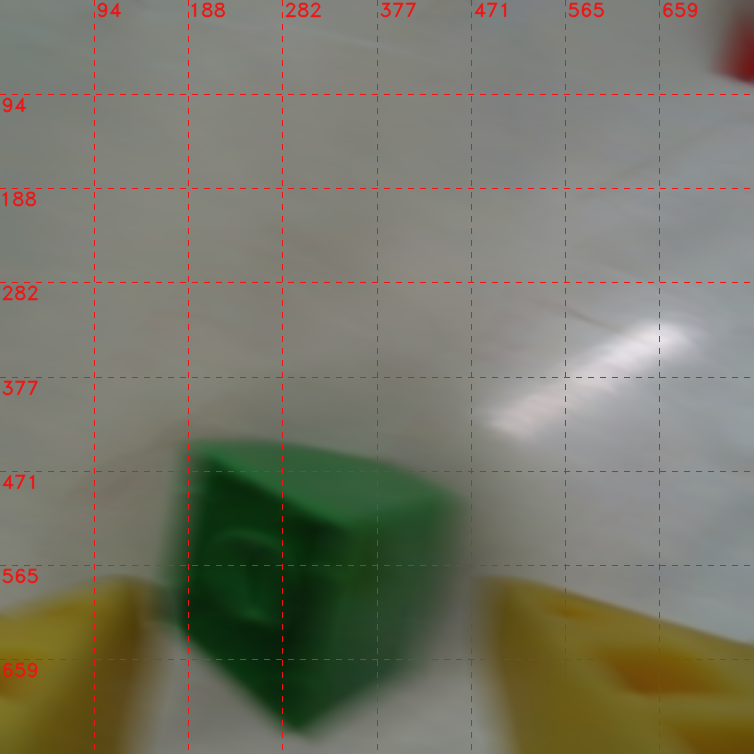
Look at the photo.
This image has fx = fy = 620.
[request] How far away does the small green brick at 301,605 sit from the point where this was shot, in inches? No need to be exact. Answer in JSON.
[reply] {"estimate_in": 4}
